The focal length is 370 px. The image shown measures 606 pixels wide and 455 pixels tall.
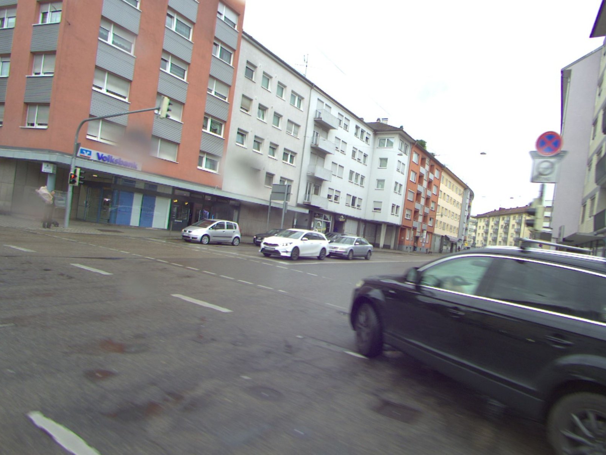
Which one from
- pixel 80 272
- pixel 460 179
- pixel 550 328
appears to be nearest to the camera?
pixel 550 328

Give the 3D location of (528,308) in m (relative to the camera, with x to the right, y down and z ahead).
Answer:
(1.98, 0.69, 3.16)

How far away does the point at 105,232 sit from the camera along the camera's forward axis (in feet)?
69.6

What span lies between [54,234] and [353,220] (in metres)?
38.0

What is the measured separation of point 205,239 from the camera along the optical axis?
73.0 ft

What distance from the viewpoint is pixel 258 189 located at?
34673 mm

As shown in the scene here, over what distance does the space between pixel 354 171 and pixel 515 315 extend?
4685cm

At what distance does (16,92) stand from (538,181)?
86.9ft

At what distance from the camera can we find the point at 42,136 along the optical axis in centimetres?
2128

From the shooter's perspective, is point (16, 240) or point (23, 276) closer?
point (23, 276)

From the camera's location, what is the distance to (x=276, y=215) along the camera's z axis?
3727cm

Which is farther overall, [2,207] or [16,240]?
[2,207]

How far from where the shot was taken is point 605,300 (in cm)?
271

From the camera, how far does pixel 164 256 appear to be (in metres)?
13.1

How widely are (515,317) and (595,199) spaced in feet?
80.4

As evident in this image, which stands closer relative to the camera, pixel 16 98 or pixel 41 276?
pixel 41 276

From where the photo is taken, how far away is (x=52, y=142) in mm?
21072

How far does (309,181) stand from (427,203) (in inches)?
1234

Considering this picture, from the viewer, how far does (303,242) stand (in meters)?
18.3

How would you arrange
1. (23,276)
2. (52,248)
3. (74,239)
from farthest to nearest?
(74,239) → (52,248) → (23,276)

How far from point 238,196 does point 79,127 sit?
12573mm

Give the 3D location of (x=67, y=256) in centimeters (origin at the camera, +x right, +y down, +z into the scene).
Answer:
(-624, 76, 1030)

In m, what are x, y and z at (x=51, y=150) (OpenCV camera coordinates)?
(-13.49, -3.97, 21.08)
